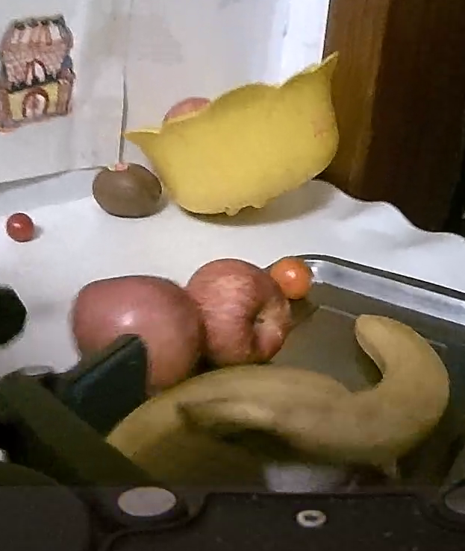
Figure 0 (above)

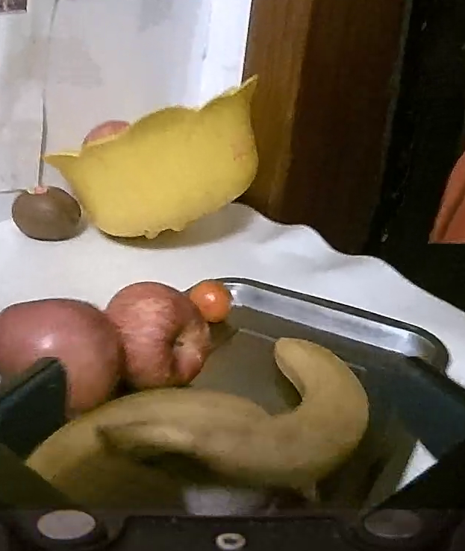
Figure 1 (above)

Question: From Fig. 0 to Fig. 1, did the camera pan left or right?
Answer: right

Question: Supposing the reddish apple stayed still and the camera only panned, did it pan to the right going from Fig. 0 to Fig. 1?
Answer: yes

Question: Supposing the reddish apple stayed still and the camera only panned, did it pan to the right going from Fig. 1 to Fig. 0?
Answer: no

